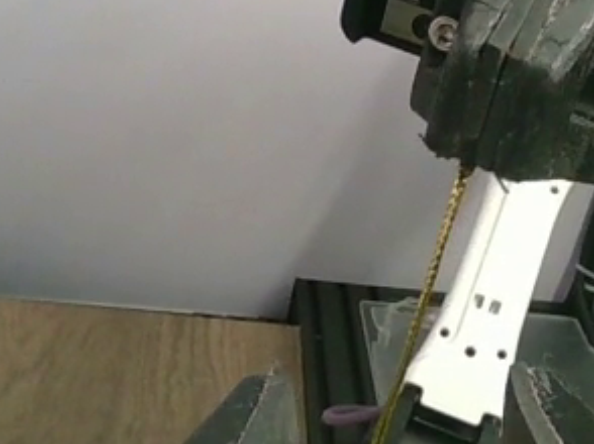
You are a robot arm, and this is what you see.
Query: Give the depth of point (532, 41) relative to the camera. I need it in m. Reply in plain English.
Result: About 0.082 m from the camera.
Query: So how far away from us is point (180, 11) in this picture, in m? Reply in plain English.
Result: 0.639 m or so.
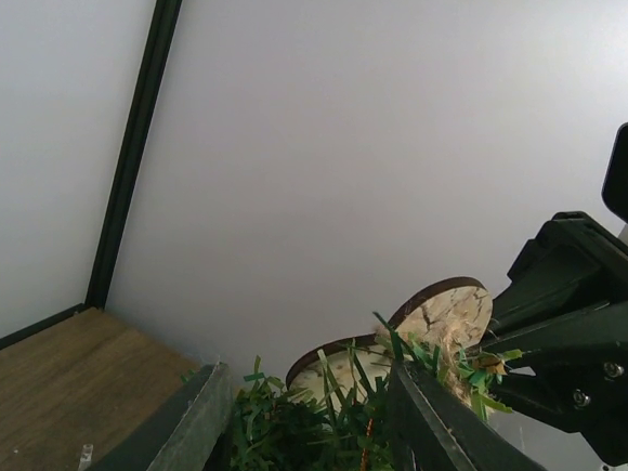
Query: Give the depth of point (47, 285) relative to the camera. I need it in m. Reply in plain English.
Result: About 0.749 m from the camera.
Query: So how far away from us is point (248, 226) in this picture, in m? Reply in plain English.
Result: 0.777 m or so.
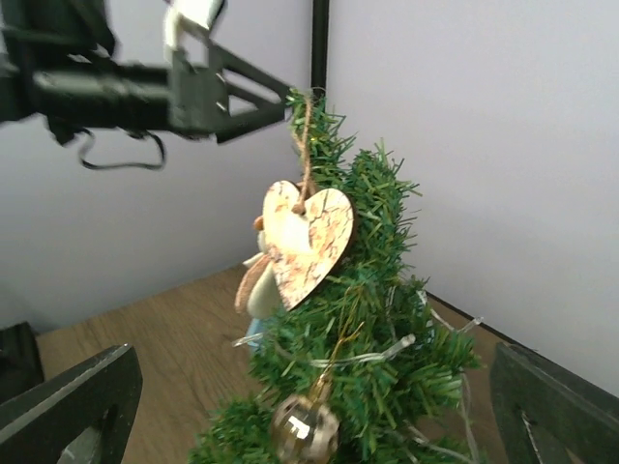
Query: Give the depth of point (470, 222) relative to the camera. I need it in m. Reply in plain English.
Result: About 0.753 m from the camera.
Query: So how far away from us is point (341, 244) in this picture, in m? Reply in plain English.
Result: 0.202 m or so.
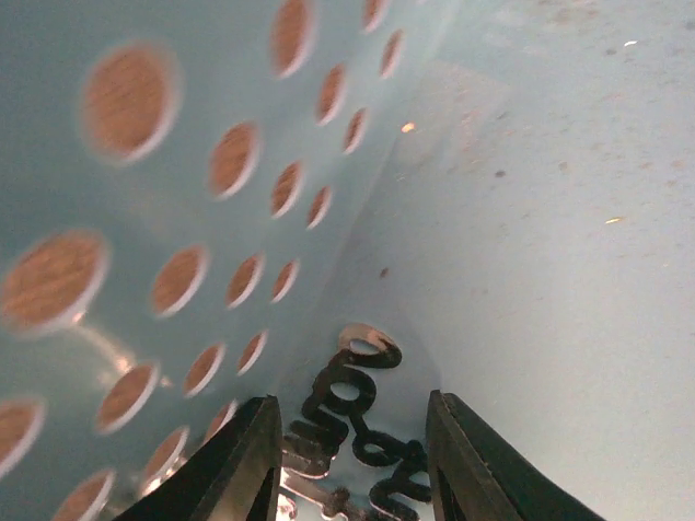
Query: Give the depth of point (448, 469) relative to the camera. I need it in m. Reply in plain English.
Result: About 0.081 m from the camera.
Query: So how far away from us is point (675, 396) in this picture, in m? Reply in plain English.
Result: 0.085 m or so.
